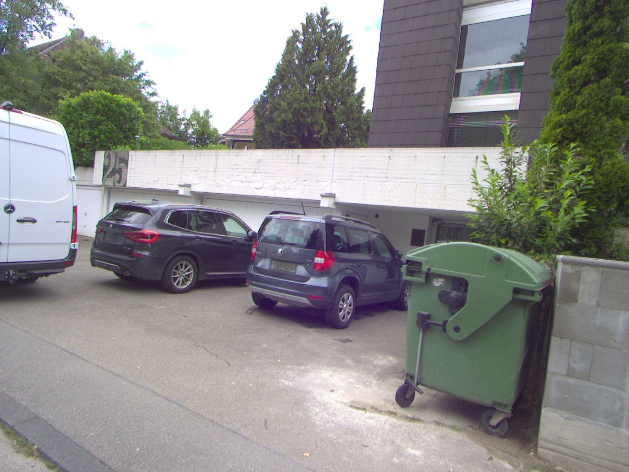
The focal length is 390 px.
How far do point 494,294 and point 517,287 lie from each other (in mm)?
162

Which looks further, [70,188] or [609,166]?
[70,188]

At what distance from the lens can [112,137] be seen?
15744mm

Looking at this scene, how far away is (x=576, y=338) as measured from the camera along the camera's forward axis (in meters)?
2.69

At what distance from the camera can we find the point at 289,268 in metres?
5.89

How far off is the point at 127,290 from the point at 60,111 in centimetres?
1373

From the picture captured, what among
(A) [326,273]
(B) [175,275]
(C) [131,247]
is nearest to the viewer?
(A) [326,273]

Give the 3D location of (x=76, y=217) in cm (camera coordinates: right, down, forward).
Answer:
(-377, -28, 615)

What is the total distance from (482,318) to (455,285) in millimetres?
305

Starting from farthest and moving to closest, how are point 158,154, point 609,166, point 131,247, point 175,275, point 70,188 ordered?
point 158,154
point 175,275
point 131,247
point 70,188
point 609,166

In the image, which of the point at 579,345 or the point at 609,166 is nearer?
the point at 579,345

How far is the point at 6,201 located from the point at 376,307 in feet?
21.1

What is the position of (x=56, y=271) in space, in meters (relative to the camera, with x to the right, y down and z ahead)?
(-3.88, 0.51, 5.83)

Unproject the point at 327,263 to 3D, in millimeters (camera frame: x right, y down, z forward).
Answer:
(189, 378, 5579)

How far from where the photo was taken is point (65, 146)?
5968 millimetres

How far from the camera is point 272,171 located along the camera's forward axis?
11.0 meters

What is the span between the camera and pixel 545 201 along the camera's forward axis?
13.9 ft

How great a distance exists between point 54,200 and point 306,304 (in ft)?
13.2

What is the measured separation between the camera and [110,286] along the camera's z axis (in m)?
7.14

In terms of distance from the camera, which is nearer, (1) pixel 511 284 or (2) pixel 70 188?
(1) pixel 511 284

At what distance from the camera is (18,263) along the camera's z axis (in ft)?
17.8

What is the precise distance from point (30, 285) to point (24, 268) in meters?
1.46

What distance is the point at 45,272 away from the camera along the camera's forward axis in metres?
5.60
